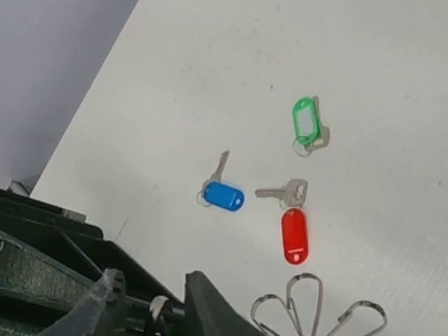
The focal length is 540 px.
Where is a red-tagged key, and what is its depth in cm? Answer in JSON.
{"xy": [294, 240], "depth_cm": 45.8}
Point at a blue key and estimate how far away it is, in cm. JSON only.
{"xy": [224, 196], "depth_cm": 52.5}
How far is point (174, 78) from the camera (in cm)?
63.5
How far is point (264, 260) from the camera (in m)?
0.48
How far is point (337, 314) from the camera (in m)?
0.42
